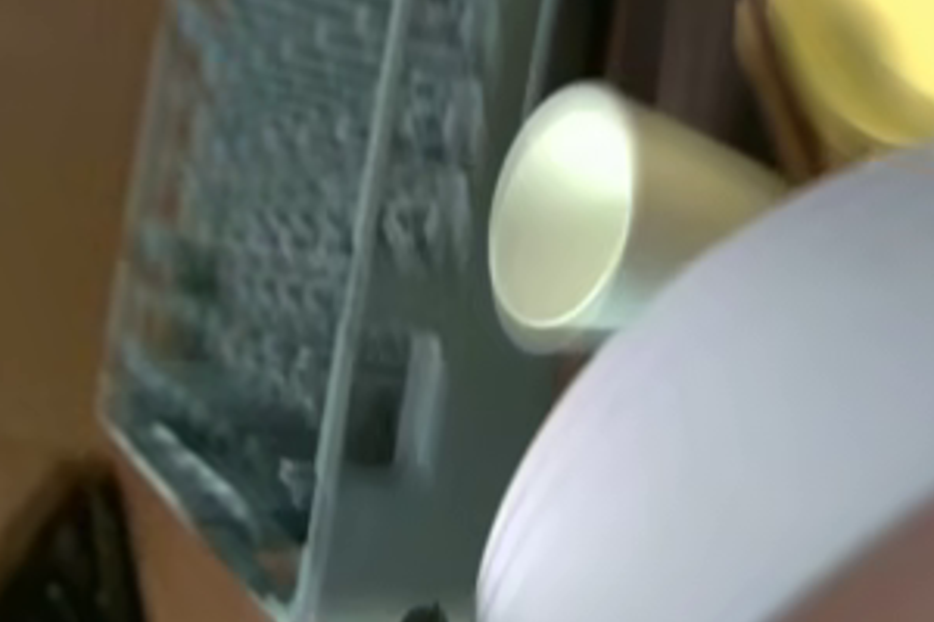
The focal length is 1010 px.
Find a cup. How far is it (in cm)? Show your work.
Location: (624, 194)
Edge pixels: (492, 289), (689, 127)
Size in the image = √((689 - 492)² + (289 - 127)²) = 255 px
Actual size ≈ 8.3 cm
Distance = focal length · actual size / size in the image = 1010 · 8.3 / 255 = 32.9 cm
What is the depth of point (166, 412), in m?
0.763
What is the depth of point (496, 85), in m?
0.429
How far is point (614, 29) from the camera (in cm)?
43.6
